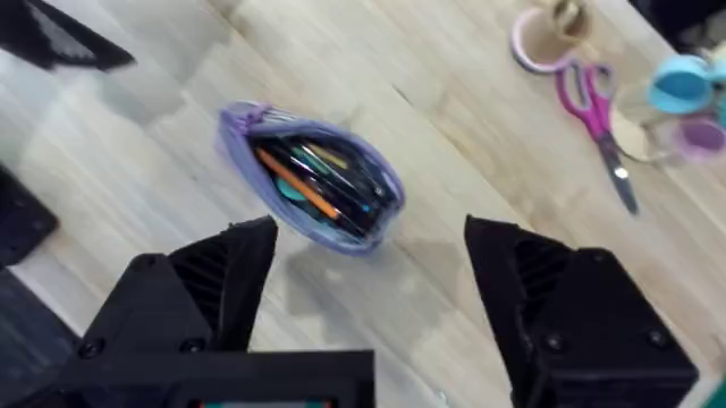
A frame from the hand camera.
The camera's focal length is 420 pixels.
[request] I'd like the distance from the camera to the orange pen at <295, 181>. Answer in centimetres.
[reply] 44.1 centimetres
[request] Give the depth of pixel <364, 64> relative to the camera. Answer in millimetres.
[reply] 502 millimetres
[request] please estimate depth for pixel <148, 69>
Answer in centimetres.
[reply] 47.2 centimetres
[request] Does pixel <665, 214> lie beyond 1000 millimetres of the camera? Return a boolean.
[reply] false
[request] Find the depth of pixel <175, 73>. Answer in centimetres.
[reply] 47.6 centimetres
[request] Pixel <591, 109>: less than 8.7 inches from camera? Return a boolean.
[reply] false
